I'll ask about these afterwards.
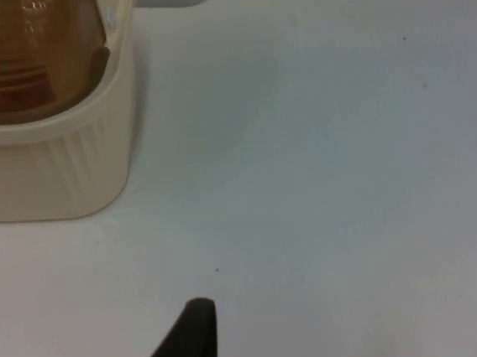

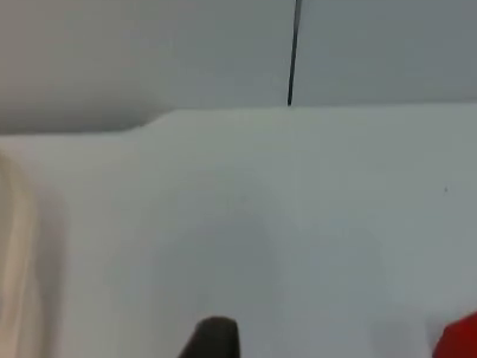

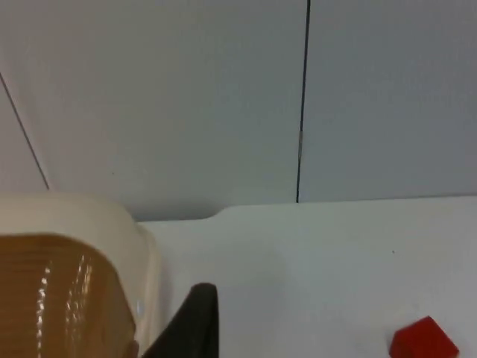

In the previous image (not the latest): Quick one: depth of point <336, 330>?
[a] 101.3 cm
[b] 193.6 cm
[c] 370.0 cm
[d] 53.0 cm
d
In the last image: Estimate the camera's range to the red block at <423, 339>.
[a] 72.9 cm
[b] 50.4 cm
b
